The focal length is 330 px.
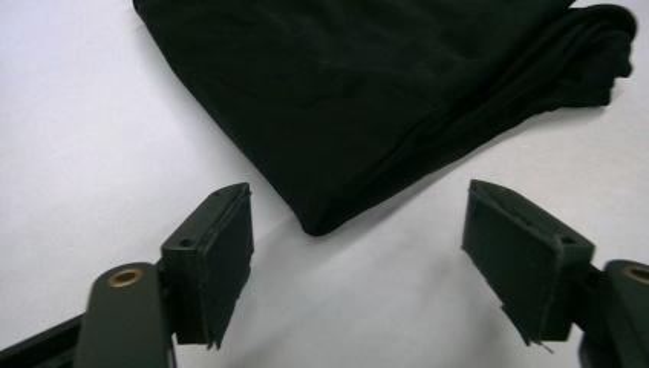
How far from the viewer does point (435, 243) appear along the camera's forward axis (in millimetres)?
116

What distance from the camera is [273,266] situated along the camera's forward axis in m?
0.112

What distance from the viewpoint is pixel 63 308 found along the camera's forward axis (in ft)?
0.343

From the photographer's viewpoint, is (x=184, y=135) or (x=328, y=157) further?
(x=184, y=135)

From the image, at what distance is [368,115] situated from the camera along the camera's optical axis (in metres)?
0.115

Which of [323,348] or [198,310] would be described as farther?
[323,348]

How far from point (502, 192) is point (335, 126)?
0.056 meters

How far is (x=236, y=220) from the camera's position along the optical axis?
0.260ft

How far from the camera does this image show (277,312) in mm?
104

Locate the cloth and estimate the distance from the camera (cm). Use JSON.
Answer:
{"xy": [368, 100], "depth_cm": 12.0}

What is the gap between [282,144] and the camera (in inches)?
4.58

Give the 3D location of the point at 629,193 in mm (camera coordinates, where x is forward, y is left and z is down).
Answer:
(126, -116, 4)

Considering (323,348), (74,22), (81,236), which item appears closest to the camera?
(323,348)

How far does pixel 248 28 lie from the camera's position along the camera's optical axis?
0.515 feet

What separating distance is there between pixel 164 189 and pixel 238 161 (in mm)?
30

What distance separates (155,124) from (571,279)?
0.515ft

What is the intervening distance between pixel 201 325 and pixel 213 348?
43 mm

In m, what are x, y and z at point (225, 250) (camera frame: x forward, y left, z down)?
(0.072, 0.022, 0.014)
